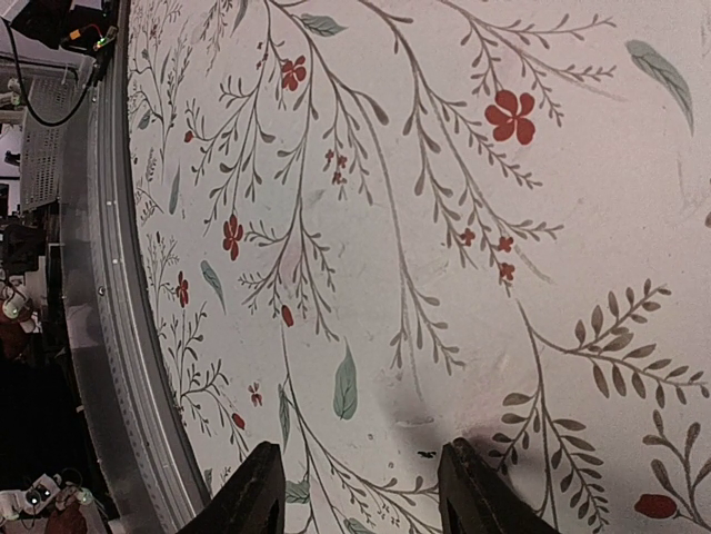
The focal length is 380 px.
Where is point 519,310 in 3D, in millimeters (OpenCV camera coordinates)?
(38, 11, 83)

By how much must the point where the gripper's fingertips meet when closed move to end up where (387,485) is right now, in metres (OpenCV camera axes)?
(0.008, 0.020, 0.016)

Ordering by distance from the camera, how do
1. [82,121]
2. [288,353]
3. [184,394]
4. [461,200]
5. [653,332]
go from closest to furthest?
[653,332] → [461,200] → [288,353] → [184,394] → [82,121]

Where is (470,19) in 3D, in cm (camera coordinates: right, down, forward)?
(3.1, -6.7, 8.6)

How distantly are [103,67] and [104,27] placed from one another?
2.96 inches

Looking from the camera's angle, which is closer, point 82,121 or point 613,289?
point 613,289

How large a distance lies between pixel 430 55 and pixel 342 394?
108 mm

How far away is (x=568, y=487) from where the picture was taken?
0.07m

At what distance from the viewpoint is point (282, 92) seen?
0.14 m

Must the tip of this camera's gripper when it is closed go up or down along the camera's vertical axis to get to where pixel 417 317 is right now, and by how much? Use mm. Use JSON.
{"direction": "up", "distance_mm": 38}

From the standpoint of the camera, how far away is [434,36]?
0.306ft

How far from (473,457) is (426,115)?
8.9 centimetres

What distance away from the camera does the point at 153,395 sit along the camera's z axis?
248mm

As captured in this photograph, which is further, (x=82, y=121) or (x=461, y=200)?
(x=82, y=121)

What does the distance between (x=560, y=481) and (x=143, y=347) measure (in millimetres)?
286

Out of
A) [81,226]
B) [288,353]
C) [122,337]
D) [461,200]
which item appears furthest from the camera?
[81,226]

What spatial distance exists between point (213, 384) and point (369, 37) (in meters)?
0.17

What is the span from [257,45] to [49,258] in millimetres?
835

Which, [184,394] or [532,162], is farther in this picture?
[184,394]

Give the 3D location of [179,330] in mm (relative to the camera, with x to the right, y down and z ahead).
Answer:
(-104, 39, 202)

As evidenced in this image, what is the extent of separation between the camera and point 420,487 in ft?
0.33

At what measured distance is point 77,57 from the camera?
0.58 m

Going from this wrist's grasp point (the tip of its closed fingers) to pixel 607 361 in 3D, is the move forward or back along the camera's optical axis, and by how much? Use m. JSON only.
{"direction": "back", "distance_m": 0.024}

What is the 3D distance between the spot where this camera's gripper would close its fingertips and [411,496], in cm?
2.8

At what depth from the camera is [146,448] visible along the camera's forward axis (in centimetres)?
27.4

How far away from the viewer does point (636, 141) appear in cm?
6.3

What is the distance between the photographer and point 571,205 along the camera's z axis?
0.244 feet
